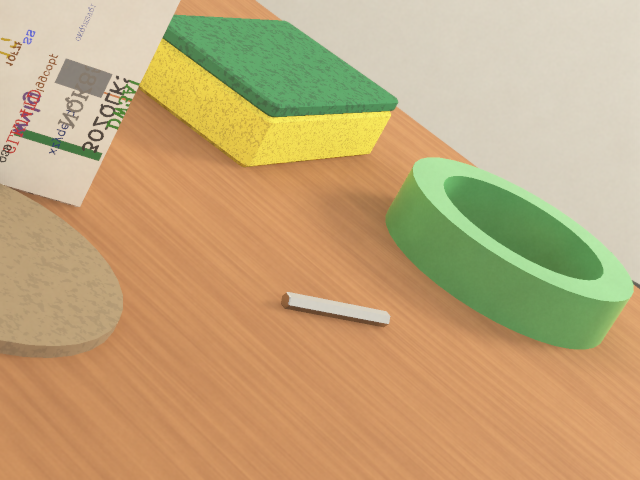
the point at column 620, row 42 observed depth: 3493mm
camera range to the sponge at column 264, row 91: 603mm
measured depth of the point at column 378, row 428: 469mm
